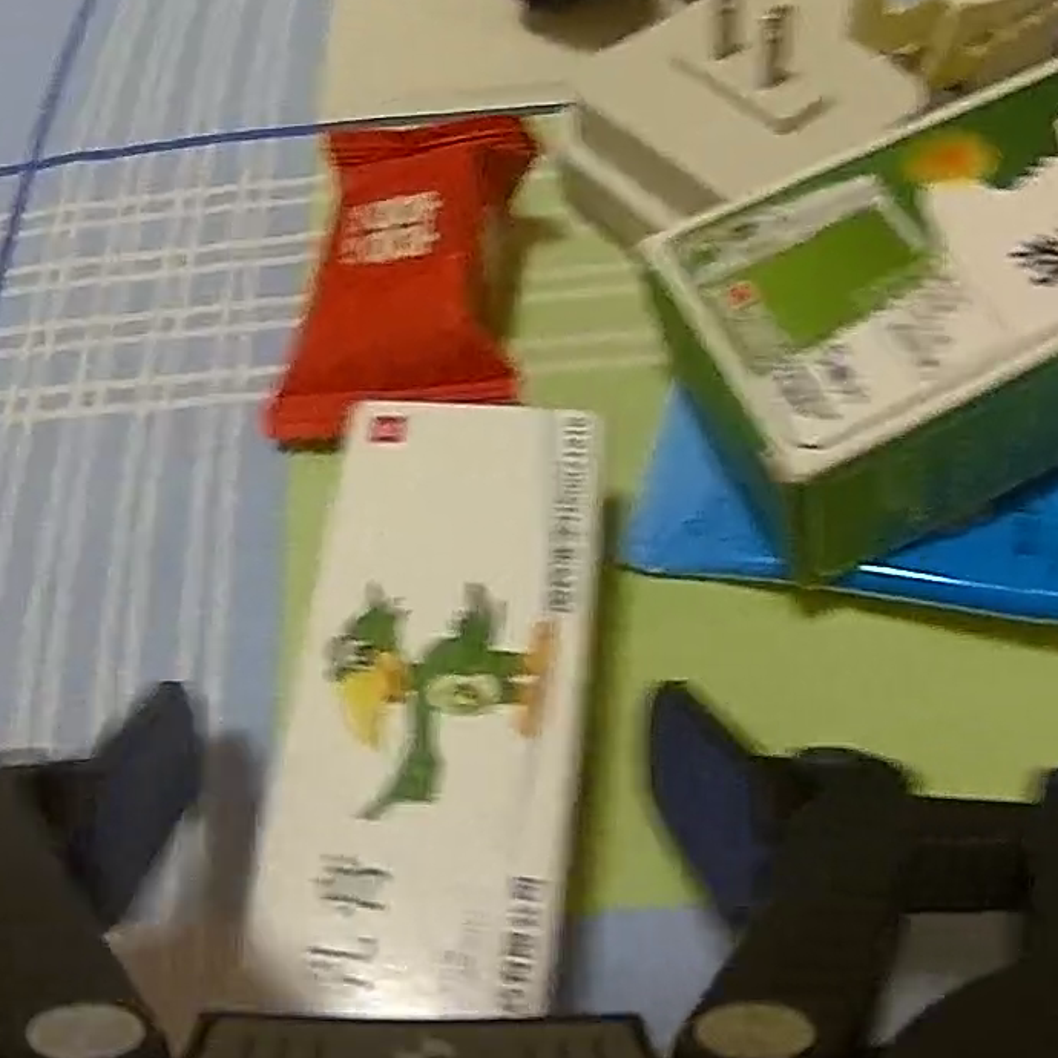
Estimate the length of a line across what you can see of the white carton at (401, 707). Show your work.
Physical span ≈ 4.0 cm
Endpoints: (286, 694), (581, 728)
Span in the image = √((581 − 286)² + (728 − 694)²) = 297 px
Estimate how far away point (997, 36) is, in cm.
22.2
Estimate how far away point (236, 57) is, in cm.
27.9
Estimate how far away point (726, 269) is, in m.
0.173
